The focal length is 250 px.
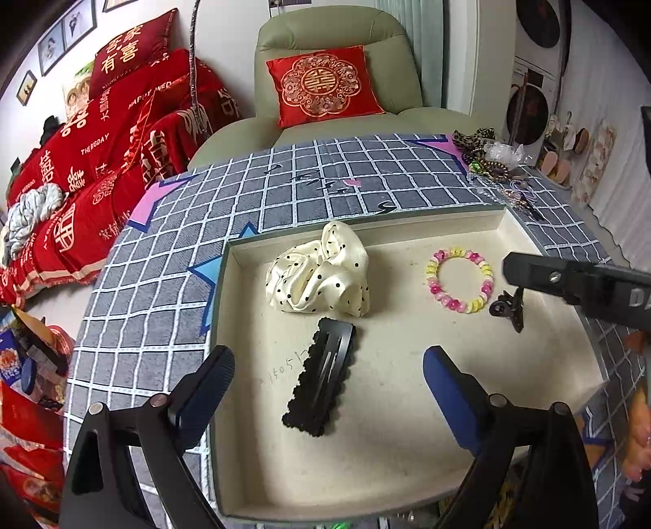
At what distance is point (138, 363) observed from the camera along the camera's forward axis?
0.173 meters

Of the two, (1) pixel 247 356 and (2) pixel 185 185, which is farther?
(2) pixel 185 185

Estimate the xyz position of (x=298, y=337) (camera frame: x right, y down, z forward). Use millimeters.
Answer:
(-22, 43, 181)

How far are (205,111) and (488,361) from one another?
1255 millimetres

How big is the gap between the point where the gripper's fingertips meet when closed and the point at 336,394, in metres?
0.046

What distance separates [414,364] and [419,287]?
0.219 feet

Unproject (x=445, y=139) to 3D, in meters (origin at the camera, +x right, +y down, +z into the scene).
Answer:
(0.232, -0.275, 0.403)

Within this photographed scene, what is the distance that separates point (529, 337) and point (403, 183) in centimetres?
23.7

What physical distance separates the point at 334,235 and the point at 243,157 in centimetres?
33.8

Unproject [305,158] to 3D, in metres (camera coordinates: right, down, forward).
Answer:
(-0.037, -0.191, 0.365)

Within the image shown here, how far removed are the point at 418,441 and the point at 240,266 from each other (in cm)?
20.0

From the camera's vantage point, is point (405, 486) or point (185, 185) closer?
point (405, 486)

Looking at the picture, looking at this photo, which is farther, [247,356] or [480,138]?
[480,138]

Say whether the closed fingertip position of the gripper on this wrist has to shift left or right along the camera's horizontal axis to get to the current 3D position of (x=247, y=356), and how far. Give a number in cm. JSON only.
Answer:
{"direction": "left", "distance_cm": 6.0}

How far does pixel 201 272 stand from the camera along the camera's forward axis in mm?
234

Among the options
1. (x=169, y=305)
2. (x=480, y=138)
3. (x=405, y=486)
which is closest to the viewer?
(x=405, y=486)

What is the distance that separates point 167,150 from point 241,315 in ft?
2.669

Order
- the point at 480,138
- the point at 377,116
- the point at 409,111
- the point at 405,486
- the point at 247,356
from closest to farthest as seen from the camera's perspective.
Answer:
1. the point at 405,486
2. the point at 247,356
3. the point at 480,138
4. the point at 377,116
5. the point at 409,111

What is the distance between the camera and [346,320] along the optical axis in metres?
0.186

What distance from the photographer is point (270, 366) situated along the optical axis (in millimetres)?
168

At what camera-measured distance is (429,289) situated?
19.6cm

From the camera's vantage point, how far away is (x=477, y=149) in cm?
33.6

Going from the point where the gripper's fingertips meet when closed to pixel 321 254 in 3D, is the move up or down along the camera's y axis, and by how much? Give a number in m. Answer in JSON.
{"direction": "up", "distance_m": 0.051}

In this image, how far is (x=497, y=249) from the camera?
220 mm

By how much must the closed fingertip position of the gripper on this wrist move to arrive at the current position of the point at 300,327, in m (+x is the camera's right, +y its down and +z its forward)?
(-0.021, 0.002, 0.055)

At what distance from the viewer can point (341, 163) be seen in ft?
1.124

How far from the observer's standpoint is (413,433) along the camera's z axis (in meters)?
0.131
